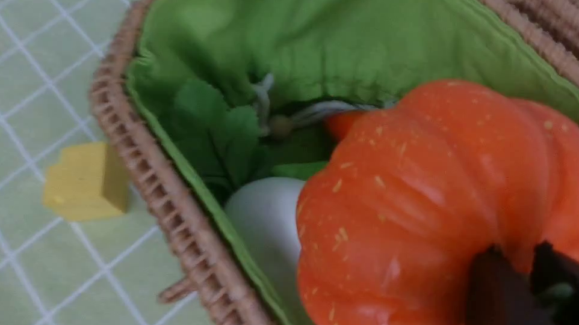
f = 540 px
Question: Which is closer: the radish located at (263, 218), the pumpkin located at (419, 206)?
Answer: pumpkin

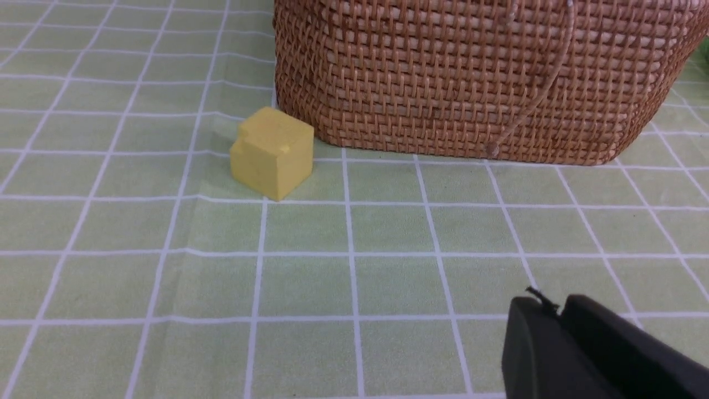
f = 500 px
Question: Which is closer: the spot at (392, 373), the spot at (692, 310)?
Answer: spot at (392, 373)

